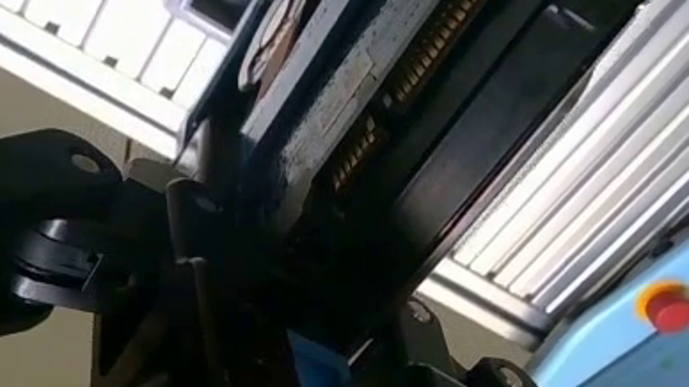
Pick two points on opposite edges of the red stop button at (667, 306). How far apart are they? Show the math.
True size: about 2.8 cm
Edge pixels: (659, 293), (682, 329)
Size in the image = sqrt((682 - 659)^2 + (329 - 293)^2) = 43 px
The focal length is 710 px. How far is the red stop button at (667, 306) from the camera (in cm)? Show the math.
Depth = focal length * true size / size in the image = 710 * 2.8 / 43 = 46.2 cm
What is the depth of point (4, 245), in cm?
9.9
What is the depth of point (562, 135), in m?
0.468
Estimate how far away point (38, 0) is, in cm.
42.2
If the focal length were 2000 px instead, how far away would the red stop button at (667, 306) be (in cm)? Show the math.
Depth = focal length * true size / size in the image = 2000 * 2.8 / 43 = 130.2 cm
